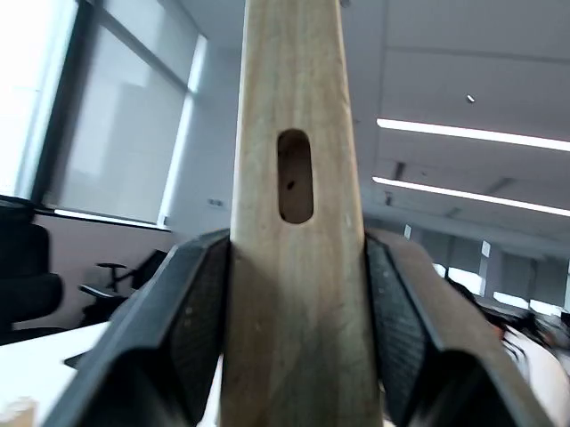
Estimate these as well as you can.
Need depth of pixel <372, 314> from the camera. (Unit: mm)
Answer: about 72 mm
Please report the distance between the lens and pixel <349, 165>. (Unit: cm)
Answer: about 8.4 cm
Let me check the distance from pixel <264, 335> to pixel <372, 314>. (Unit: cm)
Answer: about 2.9 cm
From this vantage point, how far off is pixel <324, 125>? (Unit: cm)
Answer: about 8.8 cm
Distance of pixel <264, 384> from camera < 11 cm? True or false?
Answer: true
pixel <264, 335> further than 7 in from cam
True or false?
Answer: false
